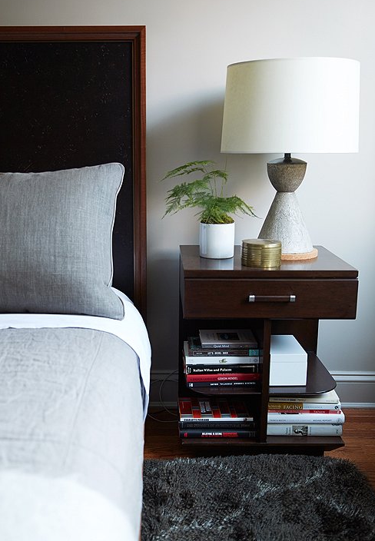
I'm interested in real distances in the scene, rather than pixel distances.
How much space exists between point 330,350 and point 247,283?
2.53 feet

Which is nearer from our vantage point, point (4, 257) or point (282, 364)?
point (4, 257)

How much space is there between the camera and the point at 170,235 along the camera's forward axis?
2386mm

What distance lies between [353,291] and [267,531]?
78 centimetres

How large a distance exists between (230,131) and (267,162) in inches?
10.6

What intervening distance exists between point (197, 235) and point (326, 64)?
2.77ft

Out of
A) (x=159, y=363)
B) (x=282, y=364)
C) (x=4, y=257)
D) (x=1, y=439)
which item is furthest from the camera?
(x=159, y=363)

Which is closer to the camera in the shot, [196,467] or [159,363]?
[196,467]

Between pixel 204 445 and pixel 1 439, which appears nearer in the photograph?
pixel 1 439

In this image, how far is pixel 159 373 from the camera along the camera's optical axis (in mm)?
2489

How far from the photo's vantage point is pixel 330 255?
2147 millimetres

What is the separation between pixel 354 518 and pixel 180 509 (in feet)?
1.66

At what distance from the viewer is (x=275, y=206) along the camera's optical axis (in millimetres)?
2062

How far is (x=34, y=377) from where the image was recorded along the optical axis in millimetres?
1228

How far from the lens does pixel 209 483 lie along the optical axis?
188 cm

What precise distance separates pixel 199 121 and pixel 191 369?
0.96m

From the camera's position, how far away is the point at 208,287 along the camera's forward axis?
192cm

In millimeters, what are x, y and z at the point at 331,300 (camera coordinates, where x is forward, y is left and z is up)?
(1926, -469, -96)

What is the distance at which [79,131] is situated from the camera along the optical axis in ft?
7.39

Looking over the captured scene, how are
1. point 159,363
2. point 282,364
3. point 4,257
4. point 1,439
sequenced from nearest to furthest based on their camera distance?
point 1,439, point 4,257, point 282,364, point 159,363

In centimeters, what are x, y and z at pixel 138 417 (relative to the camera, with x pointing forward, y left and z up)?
(139, 11, -35)

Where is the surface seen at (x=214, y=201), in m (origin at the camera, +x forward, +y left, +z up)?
(2.04, -0.09, 0.24)

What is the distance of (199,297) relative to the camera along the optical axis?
6.33ft
